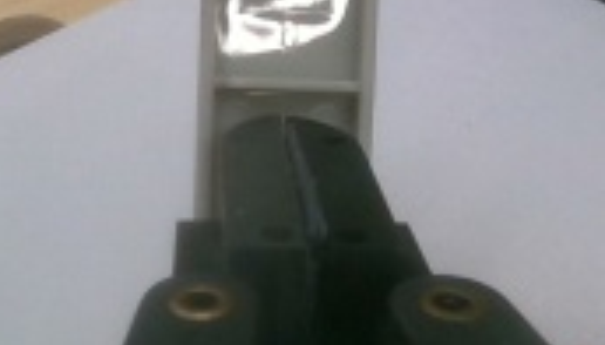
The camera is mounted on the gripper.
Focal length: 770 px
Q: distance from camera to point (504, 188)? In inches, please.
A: 13 in
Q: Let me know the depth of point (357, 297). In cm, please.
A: 8 cm
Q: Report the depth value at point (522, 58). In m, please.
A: 0.38 m
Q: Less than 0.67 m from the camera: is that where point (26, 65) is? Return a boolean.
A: true
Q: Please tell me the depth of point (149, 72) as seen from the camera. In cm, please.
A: 33 cm
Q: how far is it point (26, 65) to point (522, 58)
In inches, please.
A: 9 in
